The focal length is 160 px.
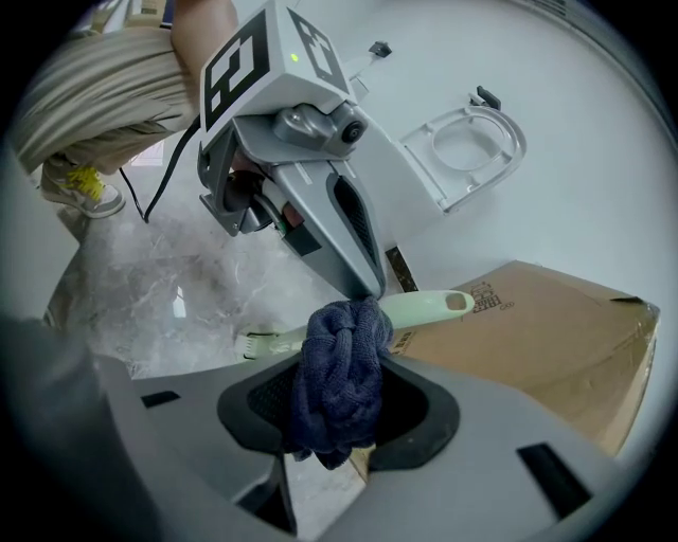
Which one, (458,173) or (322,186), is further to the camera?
(458,173)

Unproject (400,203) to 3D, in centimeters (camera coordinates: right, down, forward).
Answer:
(15.9, -17.9, 38.7)

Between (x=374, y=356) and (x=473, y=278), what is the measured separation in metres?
0.928

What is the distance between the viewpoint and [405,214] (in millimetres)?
458

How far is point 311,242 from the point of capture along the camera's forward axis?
87 millimetres

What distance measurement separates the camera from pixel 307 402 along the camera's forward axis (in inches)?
2.61

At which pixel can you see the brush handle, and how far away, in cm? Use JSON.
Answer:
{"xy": [425, 308], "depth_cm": 11.4}

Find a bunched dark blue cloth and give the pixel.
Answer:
(340,373)

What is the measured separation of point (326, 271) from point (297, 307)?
396 mm

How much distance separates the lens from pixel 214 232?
1.235 feet

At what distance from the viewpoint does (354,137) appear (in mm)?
91

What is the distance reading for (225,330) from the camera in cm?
30.6

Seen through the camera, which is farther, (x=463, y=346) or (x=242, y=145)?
(x=463, y=346)

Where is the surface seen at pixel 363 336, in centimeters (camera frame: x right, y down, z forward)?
(1.4, 4.0, 9.4)

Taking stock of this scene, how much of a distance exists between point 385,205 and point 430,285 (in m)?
0.691

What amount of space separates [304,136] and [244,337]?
0.361 meters

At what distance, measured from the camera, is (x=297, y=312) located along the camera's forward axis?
455 millimetres

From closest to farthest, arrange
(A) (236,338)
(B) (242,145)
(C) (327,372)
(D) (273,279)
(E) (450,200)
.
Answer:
(B) (242,145), (C) (327,372), (A) (236,338), (D) (273,279), (E) (450,200)

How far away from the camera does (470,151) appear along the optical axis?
463 mm
